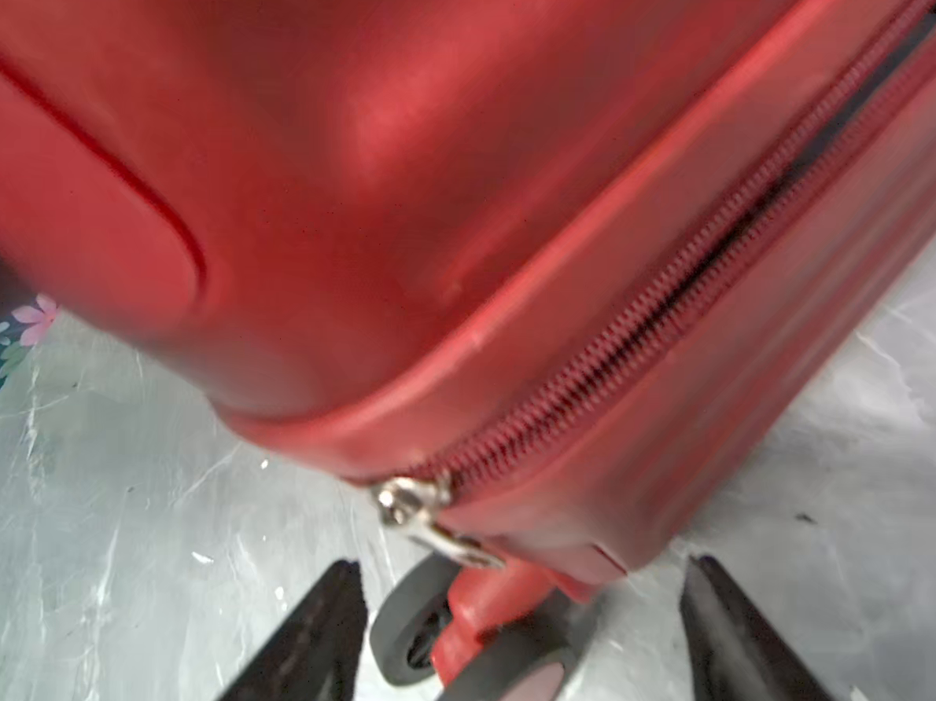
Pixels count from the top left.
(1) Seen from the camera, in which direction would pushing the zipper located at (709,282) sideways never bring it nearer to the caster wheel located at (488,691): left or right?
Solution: right
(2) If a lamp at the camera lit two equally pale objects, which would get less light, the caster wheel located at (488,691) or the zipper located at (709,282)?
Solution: the caster wheel
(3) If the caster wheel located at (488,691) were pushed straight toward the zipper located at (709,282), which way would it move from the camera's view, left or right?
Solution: right
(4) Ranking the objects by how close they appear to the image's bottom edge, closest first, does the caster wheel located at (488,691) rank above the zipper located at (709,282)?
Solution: yes
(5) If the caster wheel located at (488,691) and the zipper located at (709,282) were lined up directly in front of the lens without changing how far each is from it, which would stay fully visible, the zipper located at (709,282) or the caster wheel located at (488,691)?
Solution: the zipper
